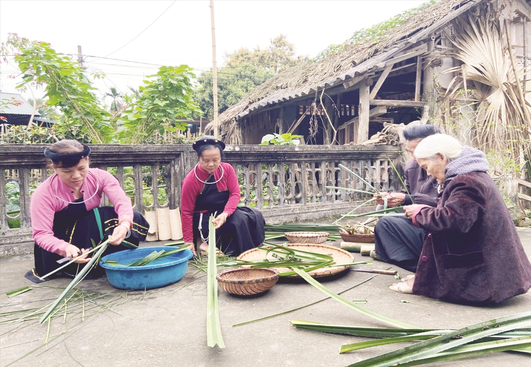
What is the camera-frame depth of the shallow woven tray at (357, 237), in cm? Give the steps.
Edge pixels: (340, 235), (374, 238)
True size parallel to the image plane ≈ 38.1 cm
Apparent size = √((374 − 340)² + (238 − 235)²) = 34 px
Focal length ≈ 380 px
Depth = focal length × true size / apparent size = 380 × 38.1 / 34 = 425.8 cm
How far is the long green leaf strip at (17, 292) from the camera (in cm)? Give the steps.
Edge pixels: (6, 295), (30, 287)
True size parallel to the image plane ≈ 19.1 cm
Apparent size = √((30 − 6)² + (295 − 287)²) = 25 px
Depth = focal length × true size / apparent size = 380 × 19.1 / 25 = 290.3 cm
